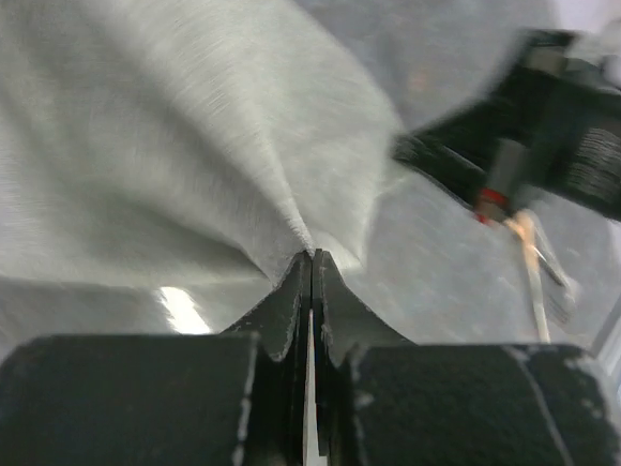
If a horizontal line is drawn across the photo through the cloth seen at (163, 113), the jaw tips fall below it.
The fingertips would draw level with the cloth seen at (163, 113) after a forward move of 88 mm.
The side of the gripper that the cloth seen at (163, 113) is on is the left.
